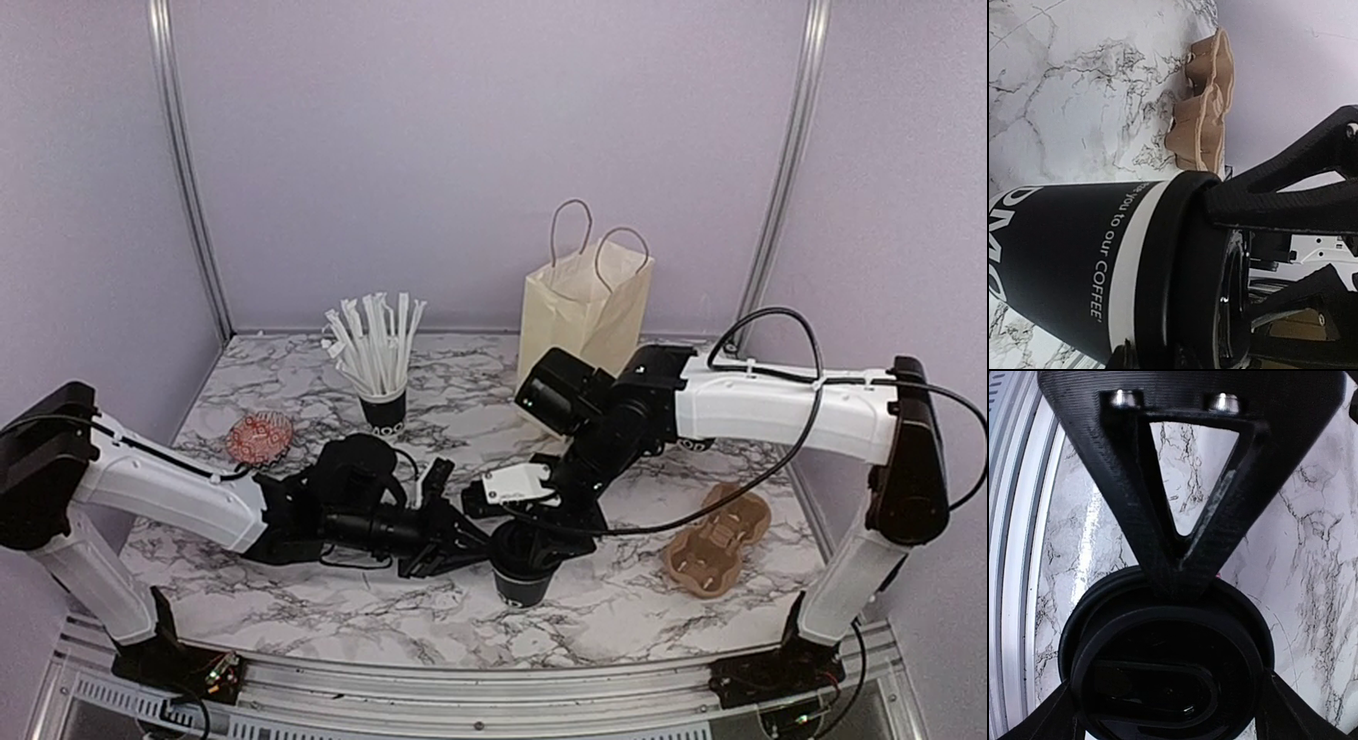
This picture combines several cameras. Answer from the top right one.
Say whether I should move up or down, in my camera's view, to point at the takeout coffee cup located at (x=1077, y=270).
Answer: up
From the jaws, how far left or right is the takeout coffee cup located at (x=1077, y=270)?
Answer: left: 24 mm
Say the depth of the takeout coffee cup located at (x=1077, y=270).
Answer: ~99 mm
